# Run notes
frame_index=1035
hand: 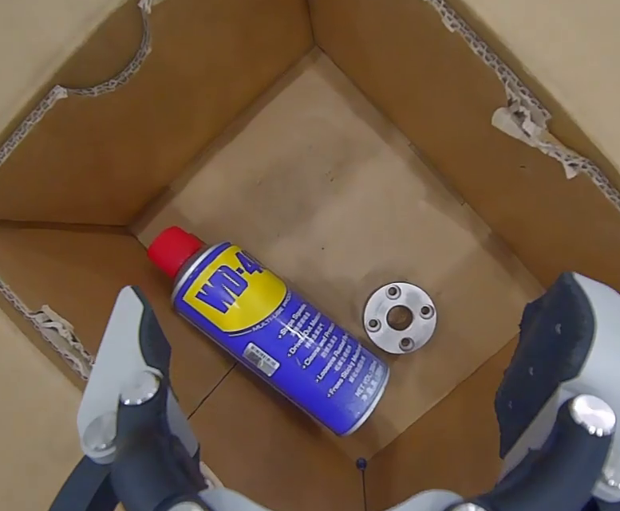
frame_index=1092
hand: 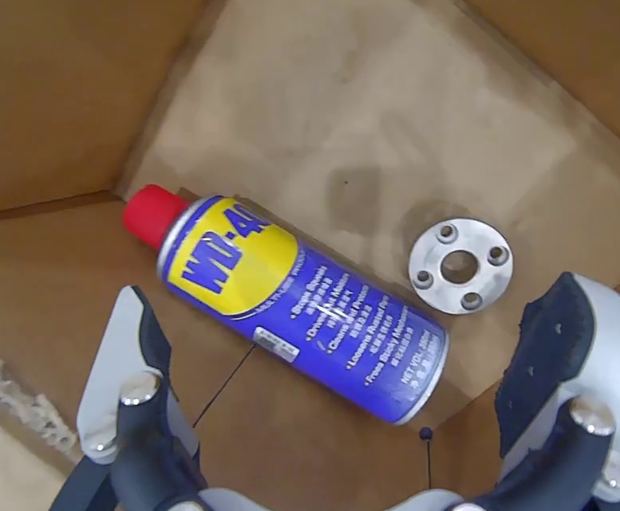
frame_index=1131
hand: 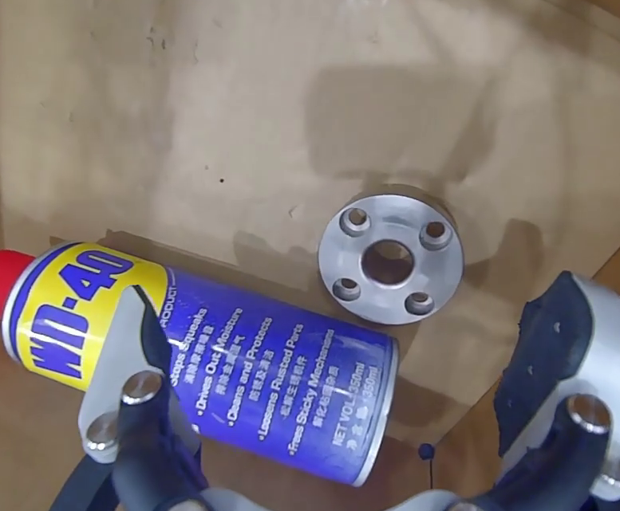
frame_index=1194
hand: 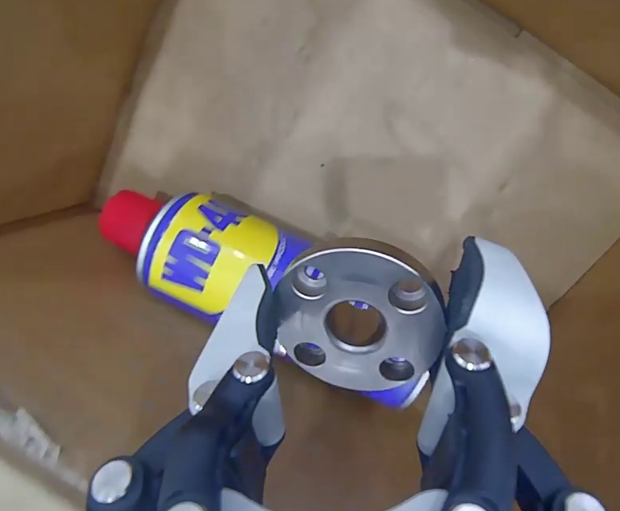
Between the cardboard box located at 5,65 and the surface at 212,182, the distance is 11 cm.
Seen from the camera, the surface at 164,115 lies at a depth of 24 cm.
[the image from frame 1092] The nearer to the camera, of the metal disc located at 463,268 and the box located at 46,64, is the box.
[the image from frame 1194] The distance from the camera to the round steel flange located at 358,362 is 12 cm.
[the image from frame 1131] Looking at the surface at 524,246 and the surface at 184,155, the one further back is the surface at 184,155.
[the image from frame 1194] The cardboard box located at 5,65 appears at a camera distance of 16 cm.
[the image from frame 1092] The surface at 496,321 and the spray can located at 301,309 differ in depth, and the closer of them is the spray can located at 301,309.
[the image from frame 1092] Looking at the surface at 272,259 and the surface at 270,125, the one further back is the surface at 270,125.
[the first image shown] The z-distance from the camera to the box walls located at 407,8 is 17 cm.
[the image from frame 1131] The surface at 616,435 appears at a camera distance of 7 cm.
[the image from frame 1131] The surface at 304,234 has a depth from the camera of 18 cm.
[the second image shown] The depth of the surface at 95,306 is 19 cm.
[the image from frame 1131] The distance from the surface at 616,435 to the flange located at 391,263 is 10 cm.
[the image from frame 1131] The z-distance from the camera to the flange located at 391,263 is 15 cm.
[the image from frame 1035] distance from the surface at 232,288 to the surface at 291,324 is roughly 5 cm
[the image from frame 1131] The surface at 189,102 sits 16 cm from the camera.
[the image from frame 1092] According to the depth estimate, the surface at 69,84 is 18 cm from the camera.
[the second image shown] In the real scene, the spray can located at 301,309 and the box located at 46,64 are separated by 16 cm, point to point.
